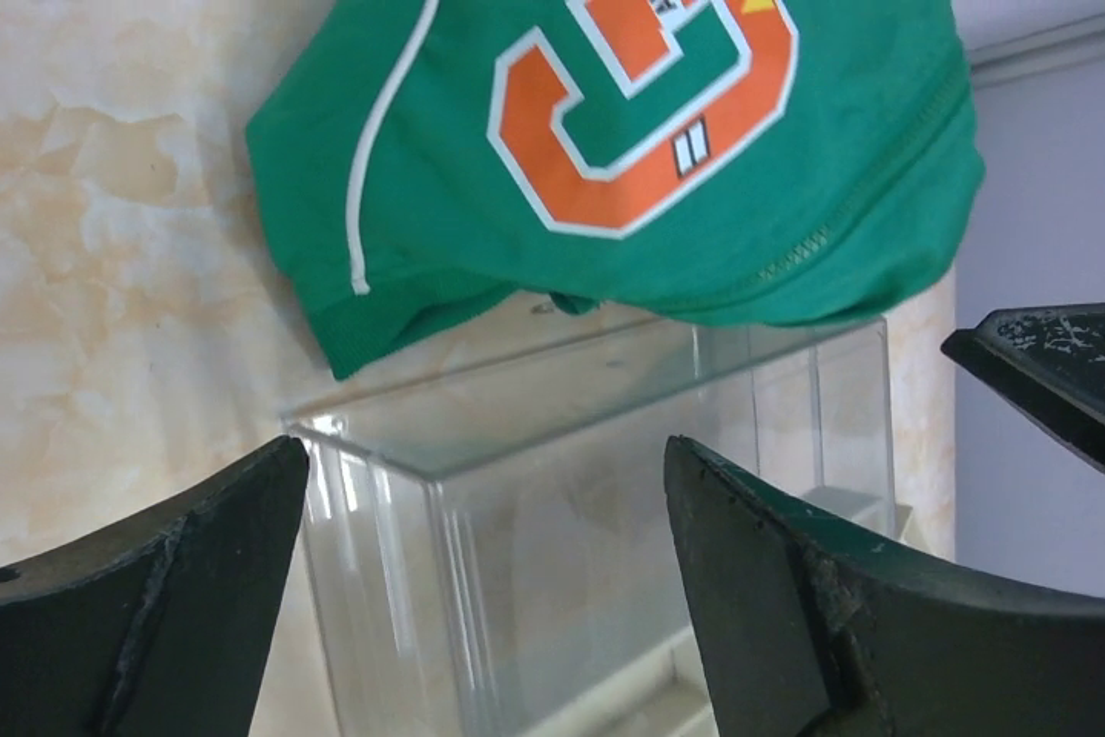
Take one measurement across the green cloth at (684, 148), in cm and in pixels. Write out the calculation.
Actual size ≈ 25.1 cm
Endpoints: (260, 198), (974, 115)
Size in the image = √((974 − 260)² + (198 − 115)²) = 719 px
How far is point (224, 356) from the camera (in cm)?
22.6
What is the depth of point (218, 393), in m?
0.23
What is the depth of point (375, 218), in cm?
20.7
